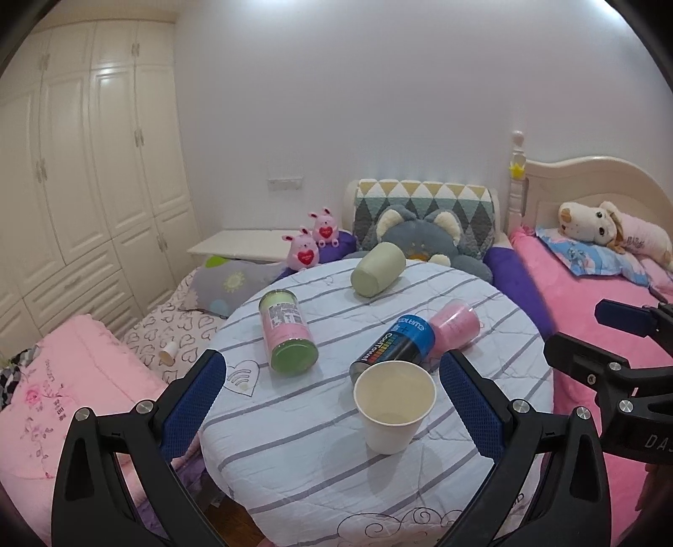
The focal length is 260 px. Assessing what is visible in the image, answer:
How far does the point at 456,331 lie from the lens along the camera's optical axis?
304mm

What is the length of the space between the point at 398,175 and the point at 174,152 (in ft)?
5.355

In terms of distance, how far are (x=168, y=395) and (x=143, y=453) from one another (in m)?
0.029

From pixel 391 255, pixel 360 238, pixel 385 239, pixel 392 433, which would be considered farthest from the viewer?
pixel 360 238

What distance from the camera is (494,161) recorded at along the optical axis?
96.1cm

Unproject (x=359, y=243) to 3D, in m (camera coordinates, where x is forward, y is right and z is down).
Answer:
(1.182, 0.128, -0.153)

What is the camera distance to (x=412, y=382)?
22.3 centimetres

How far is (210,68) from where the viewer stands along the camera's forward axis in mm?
1192

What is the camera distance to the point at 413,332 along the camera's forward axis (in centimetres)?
29.7

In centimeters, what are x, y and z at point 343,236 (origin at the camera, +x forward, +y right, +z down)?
(113.1, 5.3, -17.8)

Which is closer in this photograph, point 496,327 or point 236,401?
point 236,401

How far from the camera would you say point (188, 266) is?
6.145 feet

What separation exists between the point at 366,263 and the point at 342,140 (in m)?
1.009

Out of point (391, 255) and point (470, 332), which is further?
point (391, 255)

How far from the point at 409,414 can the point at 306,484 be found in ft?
0.412

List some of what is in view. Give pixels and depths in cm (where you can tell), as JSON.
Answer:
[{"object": "pink bed", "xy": [589, 320]}, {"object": "round table", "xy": [320, 476], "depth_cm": 19.9}]

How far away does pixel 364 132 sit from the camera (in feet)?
3.779

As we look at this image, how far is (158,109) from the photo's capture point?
129.0 centimetres
